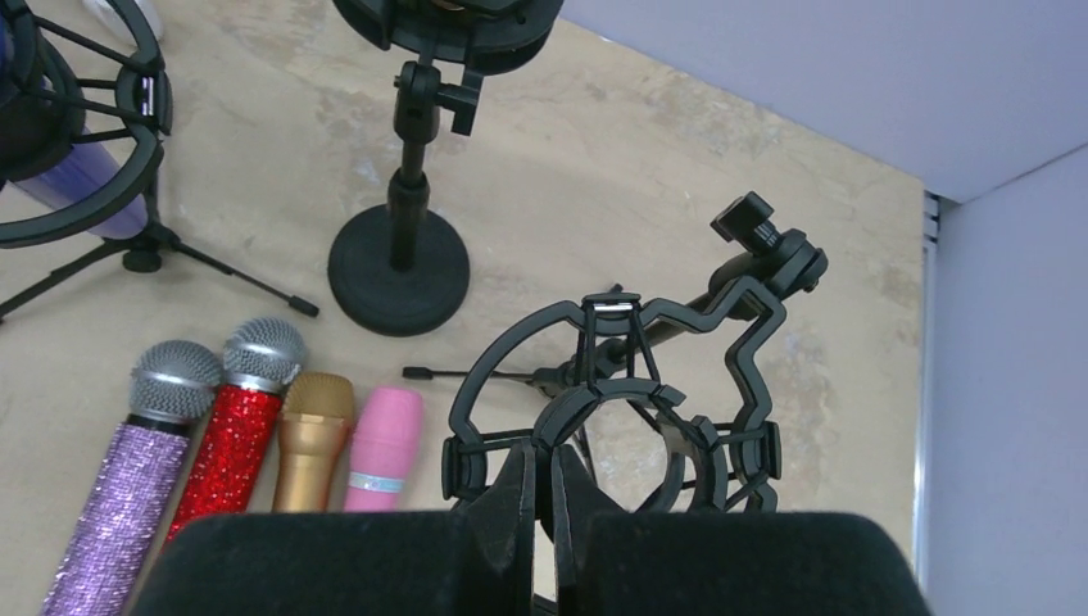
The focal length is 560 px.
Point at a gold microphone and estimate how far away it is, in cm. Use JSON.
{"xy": [318, 404], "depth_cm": 36.6}
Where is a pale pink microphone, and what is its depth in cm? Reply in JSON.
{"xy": [390, 420], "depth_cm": 38.4}
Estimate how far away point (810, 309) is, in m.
0.550
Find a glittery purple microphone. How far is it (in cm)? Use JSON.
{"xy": [178, 368], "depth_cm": 34.9}
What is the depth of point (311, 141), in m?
0.458
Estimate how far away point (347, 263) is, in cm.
42.5
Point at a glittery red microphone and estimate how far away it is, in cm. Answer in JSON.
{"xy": [266, 347], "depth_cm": 36.3}
